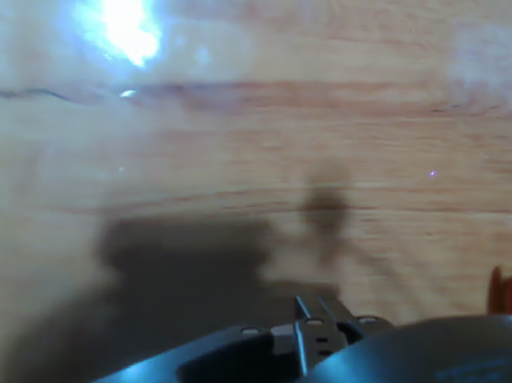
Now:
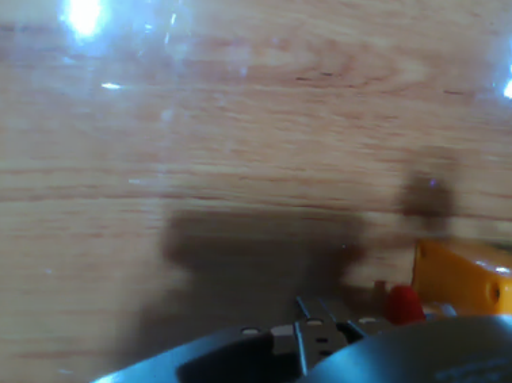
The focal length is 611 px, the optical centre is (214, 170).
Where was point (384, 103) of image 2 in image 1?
[498, 127]
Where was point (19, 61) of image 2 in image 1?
[225, 109]
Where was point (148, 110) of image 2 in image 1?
[321, 141]
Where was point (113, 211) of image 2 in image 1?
[295, 222]
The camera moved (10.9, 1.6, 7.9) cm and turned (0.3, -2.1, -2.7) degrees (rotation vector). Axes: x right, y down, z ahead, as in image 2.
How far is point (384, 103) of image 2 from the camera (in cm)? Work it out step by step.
In image 1: (498, 127)
Lens distortion: small
With the camera's turn undone = (498, 127) rotated by (-0.3, 2.1, 2.7) degrees = (527, 144)
Shift in x = 527 - 384 = 143 px
Pixels from centre = 527 - 214 = 313 px
Depth = (focal length * move right - pixels from centre * move ahead) / shift = (611 * 10.9 - 313 * 7.9) / 143 = (6659.9 - 2472.7) / 143 = 4187.2 / 143 = 29.3 cm
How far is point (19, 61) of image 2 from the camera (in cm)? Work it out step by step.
In image 1: (225, 109)
Lens distortion: small
With the camera's turn undone = (225, 109) rotated by (-0.3, 2.1, 2.7) degrees = (250, 113)
Shift in x = 250 - 19 = 231 px
Pixels from centre = 250 - 214 = 36 px
Depth = (focal length * move right - pixels from centre * move ahead) / shift = (611 * 10.9 - 36 * 7.9) / 231 = (6659.9 - 284.4) / 231 = 6375.5 / 231 = 27.6 cm
